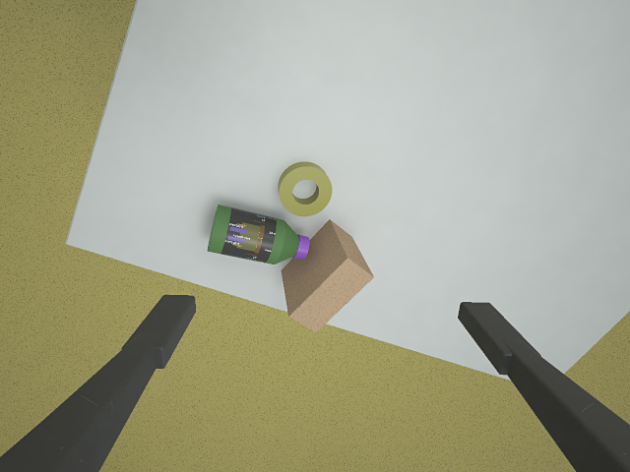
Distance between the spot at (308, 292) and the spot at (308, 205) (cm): 10.6 cm
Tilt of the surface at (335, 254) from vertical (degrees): 0°
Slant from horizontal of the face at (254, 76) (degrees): 0°
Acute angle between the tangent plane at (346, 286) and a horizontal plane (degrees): 0°
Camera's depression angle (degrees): 60°
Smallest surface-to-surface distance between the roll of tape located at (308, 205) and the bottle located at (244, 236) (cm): 1.2 cm
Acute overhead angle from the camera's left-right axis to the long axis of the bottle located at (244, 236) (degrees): 20°
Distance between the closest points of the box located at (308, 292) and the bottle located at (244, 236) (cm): 0.5 cm
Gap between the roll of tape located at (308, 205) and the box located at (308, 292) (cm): 2.6 cm
